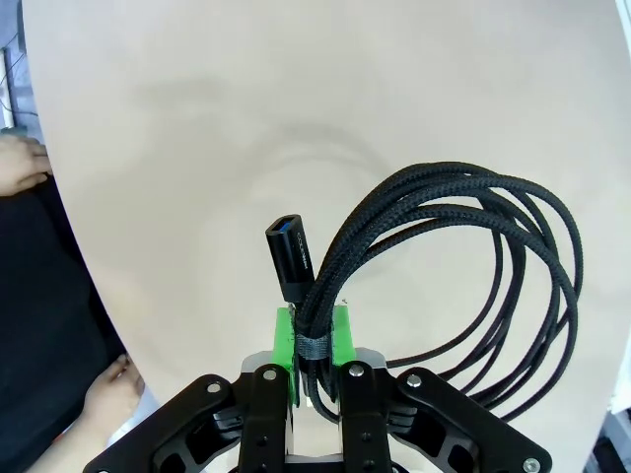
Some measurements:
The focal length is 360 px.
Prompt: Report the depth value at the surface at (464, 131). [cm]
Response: 25.6 centimetres

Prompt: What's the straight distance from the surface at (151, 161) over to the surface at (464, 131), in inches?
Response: 10.6 inches

